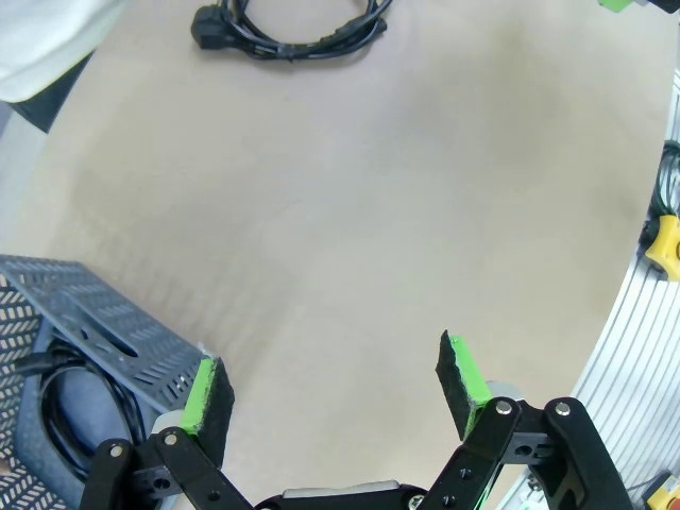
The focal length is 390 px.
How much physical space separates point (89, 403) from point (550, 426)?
0.390m

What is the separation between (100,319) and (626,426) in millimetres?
728

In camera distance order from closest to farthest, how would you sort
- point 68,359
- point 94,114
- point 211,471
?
point 211,471 → point 68,359 → point 94,114

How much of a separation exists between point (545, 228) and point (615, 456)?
0.480m

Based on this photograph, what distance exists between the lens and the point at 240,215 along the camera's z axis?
12.28 inches

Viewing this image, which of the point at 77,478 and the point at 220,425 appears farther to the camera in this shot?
the point at 77,478

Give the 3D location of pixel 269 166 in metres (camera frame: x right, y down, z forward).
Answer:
(-0.061, -0.079, 0.312)

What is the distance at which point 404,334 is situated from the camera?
31.7 cm

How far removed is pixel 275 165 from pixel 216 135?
61 millimetres

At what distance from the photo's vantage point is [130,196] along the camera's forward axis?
12.15 inches

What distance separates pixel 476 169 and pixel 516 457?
272 mm

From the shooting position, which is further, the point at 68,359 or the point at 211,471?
the point at 68,359

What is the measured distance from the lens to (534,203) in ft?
1.045

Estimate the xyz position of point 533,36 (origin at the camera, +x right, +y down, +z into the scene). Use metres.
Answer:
(0.197, -0.231, 0.315)

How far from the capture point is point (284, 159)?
31.2cm

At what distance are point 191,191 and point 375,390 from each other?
9.14 inches

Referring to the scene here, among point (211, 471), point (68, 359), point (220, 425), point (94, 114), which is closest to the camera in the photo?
point (211, 471)

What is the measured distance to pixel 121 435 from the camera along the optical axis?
0.309 metres

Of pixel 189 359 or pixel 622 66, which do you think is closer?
pixel 189 359

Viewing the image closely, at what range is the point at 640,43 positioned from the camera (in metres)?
0.319

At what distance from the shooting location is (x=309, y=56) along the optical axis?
0.969 feet

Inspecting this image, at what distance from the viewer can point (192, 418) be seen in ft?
0.331

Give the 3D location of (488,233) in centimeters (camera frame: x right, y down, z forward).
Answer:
(12.6, -2.4, 31.8)
